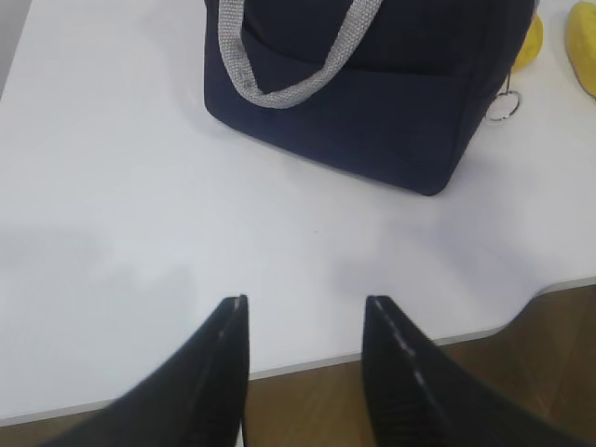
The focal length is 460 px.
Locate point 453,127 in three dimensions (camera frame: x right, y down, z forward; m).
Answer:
(0.104, -0.054, 0.306)

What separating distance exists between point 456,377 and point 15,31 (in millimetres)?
513

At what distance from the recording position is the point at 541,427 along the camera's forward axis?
0.213 feet

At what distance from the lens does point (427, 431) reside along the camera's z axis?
67 millimetres

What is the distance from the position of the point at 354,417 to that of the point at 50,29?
1.436ft

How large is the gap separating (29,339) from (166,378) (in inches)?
10.21

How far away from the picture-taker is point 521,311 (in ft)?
1.019

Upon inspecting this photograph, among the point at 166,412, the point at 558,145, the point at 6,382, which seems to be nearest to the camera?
the point at 166,412

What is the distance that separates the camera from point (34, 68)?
0.417m

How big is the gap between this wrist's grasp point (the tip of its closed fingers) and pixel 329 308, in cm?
18.9

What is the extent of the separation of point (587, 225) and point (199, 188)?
0.964ft

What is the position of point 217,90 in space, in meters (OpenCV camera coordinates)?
(-0.062, -0.090, 0.353)

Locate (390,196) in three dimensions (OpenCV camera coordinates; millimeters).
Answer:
(72, -9, 355)

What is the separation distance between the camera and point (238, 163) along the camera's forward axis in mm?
367

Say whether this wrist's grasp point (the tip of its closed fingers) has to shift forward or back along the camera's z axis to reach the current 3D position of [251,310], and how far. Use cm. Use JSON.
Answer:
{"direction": "forward", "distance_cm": 18.3}

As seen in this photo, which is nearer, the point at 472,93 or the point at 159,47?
the point at 472,93

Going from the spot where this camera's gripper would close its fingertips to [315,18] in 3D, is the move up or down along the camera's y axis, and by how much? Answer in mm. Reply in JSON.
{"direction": "up", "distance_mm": 148}

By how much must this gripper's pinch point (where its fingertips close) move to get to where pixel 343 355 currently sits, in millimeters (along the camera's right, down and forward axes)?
(26, 57, 170)

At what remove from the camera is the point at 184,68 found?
1.389 ft

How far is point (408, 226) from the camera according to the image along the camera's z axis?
34.1cm

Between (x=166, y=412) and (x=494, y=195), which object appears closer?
(x=166, y=412)

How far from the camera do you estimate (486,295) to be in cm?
31.4

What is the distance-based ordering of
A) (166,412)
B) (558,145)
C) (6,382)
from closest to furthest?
(166,412) < (6,382) < (558,145)

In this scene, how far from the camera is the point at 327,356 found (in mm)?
289

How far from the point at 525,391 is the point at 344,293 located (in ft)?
0.418

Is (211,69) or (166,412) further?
(211,69)

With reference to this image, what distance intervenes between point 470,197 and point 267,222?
0.158 m
